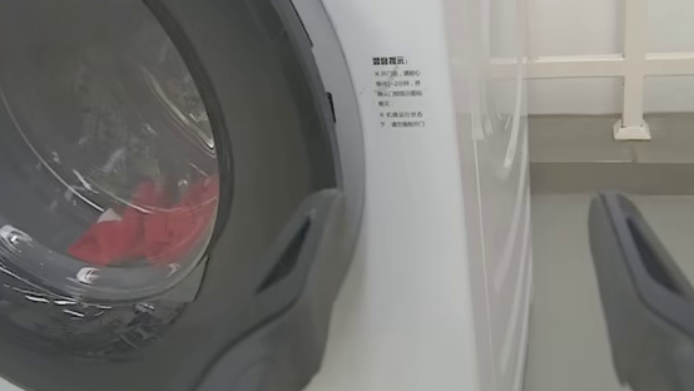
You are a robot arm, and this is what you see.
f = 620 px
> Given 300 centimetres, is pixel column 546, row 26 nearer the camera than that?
Yes.
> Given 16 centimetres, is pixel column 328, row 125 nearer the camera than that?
No.
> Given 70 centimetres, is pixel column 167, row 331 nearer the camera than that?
Yes.
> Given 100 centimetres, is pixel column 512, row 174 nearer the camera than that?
Yes.
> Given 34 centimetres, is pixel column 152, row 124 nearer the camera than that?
No.
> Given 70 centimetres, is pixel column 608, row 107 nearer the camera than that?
No.
